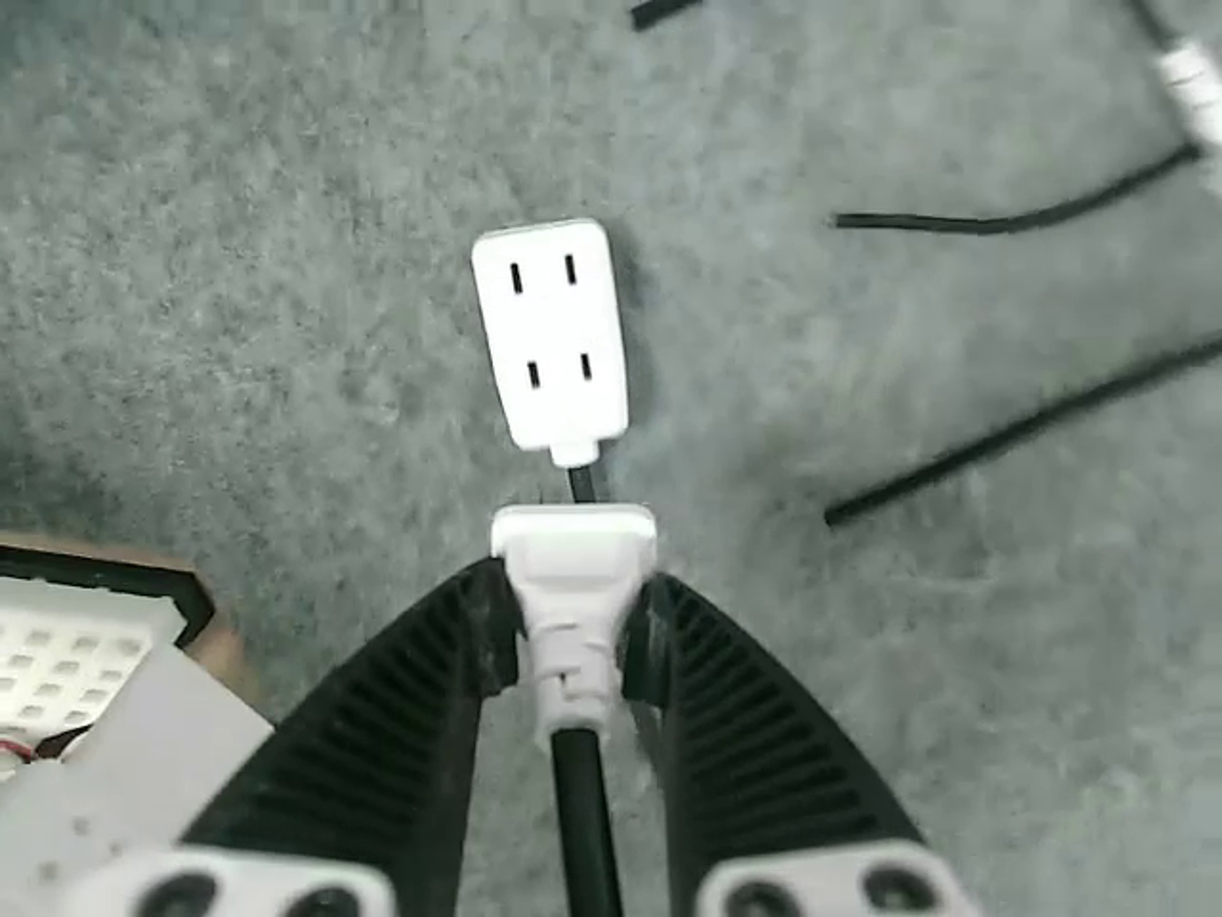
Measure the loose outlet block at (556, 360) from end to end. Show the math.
True span ≈ 5.9 cm
Edges: (535, 224), (574, 467)
Apparent span = √((574 − 535)² + (467 − 224)²) = 246 px
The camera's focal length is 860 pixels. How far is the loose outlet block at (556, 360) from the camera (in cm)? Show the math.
Distance = focal length × true span / apparent span = 860 × 5.9 / 246 = 20.6 cm
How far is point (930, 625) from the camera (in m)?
0.256
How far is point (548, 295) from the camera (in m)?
0.195
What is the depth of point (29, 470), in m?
0.222
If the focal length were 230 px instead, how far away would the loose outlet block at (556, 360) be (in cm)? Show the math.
Distance = focal length × true span / apparent span = 230 × 5.9 / 246 = 5.5 cm
